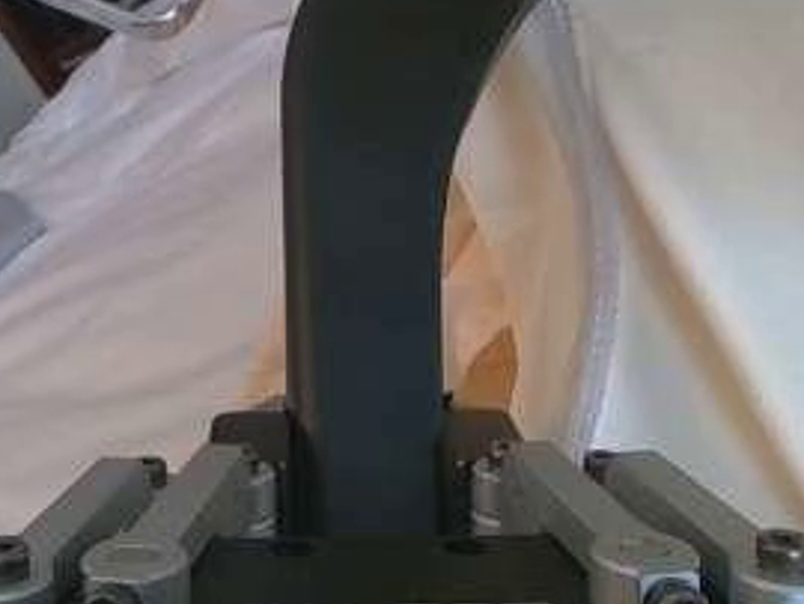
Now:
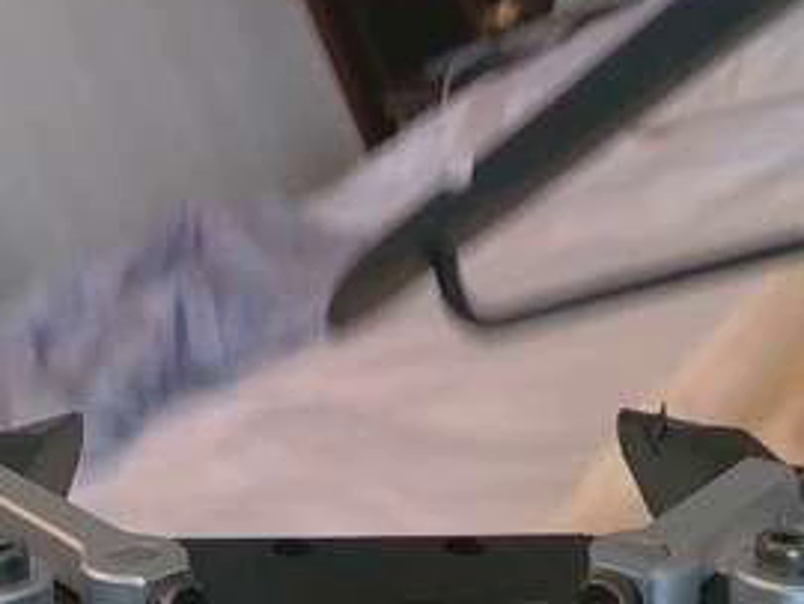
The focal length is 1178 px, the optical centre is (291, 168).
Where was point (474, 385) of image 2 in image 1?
[101, 327]
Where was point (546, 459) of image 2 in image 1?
[174, 396]
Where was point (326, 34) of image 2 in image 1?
out of view
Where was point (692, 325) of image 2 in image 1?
hidden
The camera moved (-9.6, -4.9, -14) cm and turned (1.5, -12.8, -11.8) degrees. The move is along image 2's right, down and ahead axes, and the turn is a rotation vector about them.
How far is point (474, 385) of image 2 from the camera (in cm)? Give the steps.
In image 1: (101, 327)
Lens distortion: small
Corrected for the turn = (101, 327) rotated by (-1.5, 12.8, 11.8) degrees = (333, 341)
Disparity in x = 333 − 474 = -141 px
Pixels from centre = 333 − 291 = 42 px
Depth = (focal length × move right − pixels from centre × move ahead) / disparity = (1178 × (-9.6) − 42 × (-14)) / (-141) = (-11308.8 − (-588)) / (-141) = -10720.8 / (-141) = 76.0 cm
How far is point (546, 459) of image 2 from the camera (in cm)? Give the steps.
In image 1: (174, 396)
Lens distortion: small
Corrected for the turn = (174, 396) rotated by (-1.5, 12.8, 11.8) degrees = (389, 426)
Disparity in x = 389 − 546 = -157 px
Pixels from centre = 389 − 291 = 98 px
Depth = (focal length × move right − pixels from centre × move ahead) / disparity = (1178 × (-9.6) − 98 × (-14)) / (-157) = (-11308.8 − (-1372)) / (-157) = -9936.8 / (-157) = 63.3 cm
